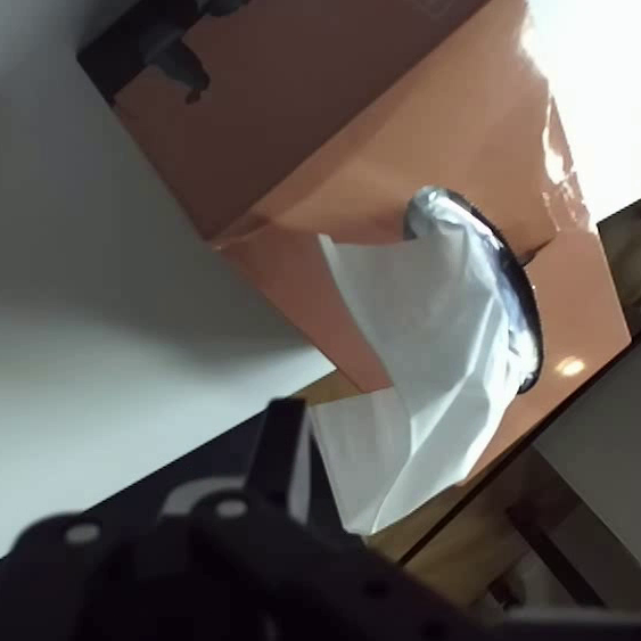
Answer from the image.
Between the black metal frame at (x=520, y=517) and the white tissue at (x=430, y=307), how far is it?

265.4 cm

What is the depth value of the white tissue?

23.6 cm

